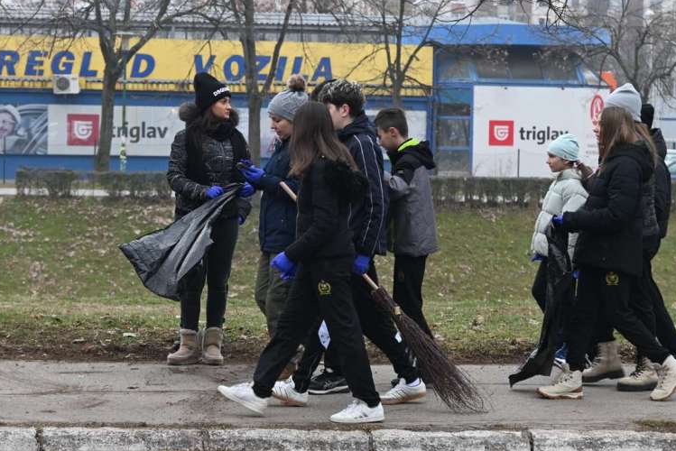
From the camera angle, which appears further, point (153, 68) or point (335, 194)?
point (153, 68)

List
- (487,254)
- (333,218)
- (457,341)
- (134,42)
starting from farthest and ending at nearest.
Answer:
1. (134,42)
2. (487,254)
3. (457,341)
4. (333,218)

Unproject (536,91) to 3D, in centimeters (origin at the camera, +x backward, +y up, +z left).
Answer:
(-4132, 462, -684)

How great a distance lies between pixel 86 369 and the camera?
8131 millimetres

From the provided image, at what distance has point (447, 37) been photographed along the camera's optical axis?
125 feet

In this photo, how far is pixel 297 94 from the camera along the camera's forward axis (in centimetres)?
753

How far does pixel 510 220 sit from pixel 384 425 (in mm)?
19163

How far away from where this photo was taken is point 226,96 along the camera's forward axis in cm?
808

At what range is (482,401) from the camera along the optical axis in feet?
23.6

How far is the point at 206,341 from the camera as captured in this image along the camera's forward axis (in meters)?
8.38

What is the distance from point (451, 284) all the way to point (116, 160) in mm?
21291

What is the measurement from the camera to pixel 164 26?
2858 cm

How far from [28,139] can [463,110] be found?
584 inches

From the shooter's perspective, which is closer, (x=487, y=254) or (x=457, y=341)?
(x=457, y=341)

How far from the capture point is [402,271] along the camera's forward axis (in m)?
7.76

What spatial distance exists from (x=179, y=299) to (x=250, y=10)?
51.8 feet

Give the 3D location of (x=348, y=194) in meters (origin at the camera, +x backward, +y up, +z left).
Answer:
(-6.55, 0.17, -0.06)

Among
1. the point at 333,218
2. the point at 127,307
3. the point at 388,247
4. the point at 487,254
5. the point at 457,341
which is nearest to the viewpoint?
the point at 333,218

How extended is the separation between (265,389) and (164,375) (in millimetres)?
1434

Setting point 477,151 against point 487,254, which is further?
point 477,151

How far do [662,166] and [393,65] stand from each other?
950 inches

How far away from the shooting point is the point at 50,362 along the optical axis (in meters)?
8.35

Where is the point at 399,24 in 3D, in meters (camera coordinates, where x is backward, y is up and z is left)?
(-26.62, 4.47, -1.37)
